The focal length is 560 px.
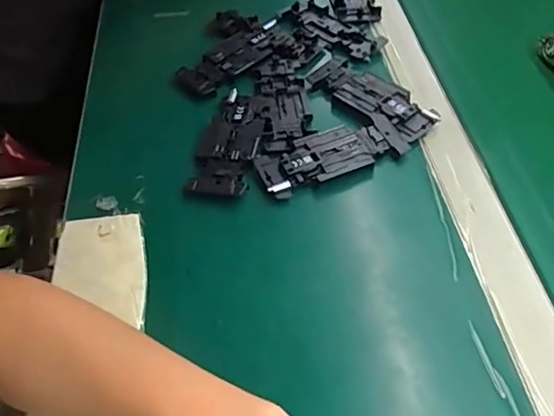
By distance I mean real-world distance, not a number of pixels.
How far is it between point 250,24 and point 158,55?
114 millimetres

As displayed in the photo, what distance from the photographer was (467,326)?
369 mm

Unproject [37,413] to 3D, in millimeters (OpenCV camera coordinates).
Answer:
(-138, 118, 317)

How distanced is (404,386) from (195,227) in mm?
185

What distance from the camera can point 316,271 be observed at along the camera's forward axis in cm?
39.1

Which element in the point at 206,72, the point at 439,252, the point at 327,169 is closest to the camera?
the point at 439,252

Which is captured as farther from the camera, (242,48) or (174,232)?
(242,48)

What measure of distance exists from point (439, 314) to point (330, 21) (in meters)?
0.351

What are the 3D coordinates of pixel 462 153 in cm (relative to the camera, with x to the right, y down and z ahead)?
(15.7, -4.6, 47.6)

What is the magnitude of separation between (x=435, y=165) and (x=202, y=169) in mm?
191

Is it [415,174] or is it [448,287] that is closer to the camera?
[448,287]

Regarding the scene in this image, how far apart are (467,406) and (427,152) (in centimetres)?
21.6

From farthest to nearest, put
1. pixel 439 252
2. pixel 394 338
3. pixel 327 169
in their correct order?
pixel 327 169 > pixel 439 252 > pixel 394 338

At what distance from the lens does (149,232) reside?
16.48 inches

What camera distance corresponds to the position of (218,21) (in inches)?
23.20

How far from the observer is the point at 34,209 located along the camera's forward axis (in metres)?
0.724

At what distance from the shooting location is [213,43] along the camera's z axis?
56.0cm

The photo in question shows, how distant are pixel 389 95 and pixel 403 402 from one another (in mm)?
273

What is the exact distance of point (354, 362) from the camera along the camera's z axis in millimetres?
353

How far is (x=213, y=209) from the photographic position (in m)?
0.428

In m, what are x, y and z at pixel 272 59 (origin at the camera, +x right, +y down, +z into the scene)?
(-0.004, -0.145, 0.541)

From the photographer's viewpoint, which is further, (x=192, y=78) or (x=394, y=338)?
(x=192, y=78)

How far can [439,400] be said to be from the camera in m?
0.336
